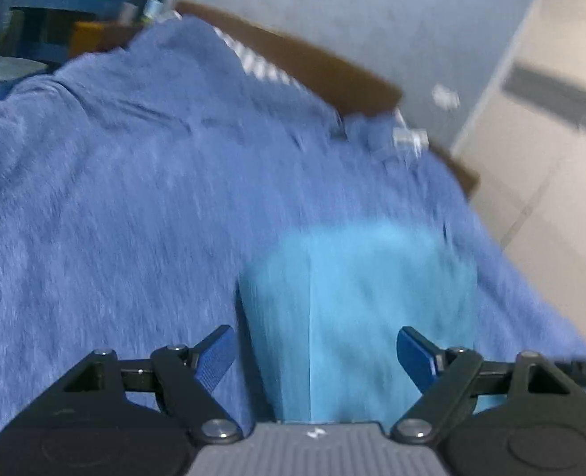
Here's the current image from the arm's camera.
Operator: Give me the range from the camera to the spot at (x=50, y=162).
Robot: 15.2 in
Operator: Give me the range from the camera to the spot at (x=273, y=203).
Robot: 22.8 in
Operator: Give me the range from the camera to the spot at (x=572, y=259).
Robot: 42.5 in
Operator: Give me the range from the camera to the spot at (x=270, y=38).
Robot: 58.3 in
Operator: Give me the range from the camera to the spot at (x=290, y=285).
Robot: 12.1 in
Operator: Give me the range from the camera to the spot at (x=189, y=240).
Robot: 16.6 in
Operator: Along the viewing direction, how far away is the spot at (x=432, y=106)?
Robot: 74.8 in
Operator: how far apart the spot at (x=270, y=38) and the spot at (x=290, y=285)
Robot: 62.8 in
